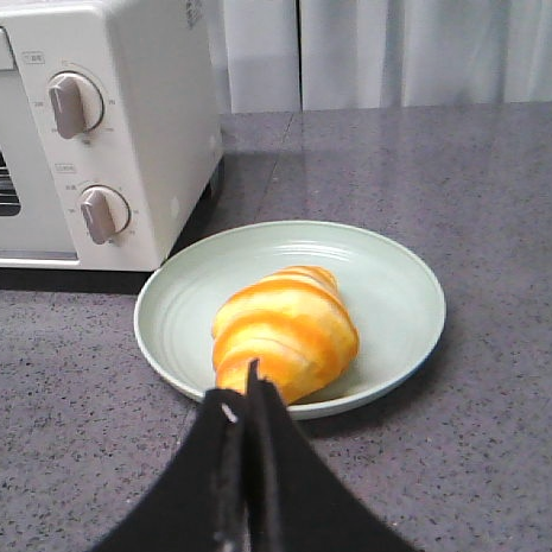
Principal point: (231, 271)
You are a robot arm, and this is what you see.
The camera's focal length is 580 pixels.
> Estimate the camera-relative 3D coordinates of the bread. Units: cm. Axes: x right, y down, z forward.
(3.0, 2.6, 30.2)
